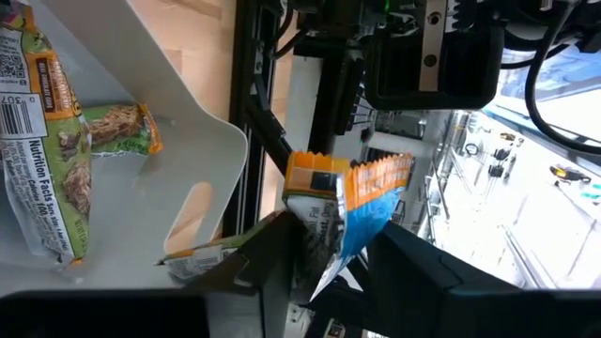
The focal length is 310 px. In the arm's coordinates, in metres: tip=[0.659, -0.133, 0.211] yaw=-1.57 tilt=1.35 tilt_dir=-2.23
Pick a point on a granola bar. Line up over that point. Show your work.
Granola bar: pixel (347, 211)
Spot straight below the gripper: (28, 144)
Error right in the picture ≈ -0.008 m, after correcting for the viewing angle (in raw pixels, the point is right of the landing spot)
Error up in the picture ≈ 0.028 m, after correcting for the viewing angle (in raw pixels, the point is below the landing spot)
Picture right, in the arm's axes = (cos(yaw), sin(yaw)) = (cos(-1.57), sin(-1.57)) = (0.001, -1.000)
Picture up, in the arm's axes = (-sin(yaw), cos(yaw)) = (1.000, 0.001)
Move = error right × picture right + error up × picture up = -0.008 × (0.001, -1.000) + 0.028 × (1.000, 0.001) = (0.028, 0.008) m
Target = tip + move = (0.659, -0.133) + (0.028, 0.008) = (0.687, -0.125) m
Distance to move = √(0.028² + 0.008²) = 0.029 m
Lined up before moving (within 0.02 m)? 0.029 ≥ 0.02, so no
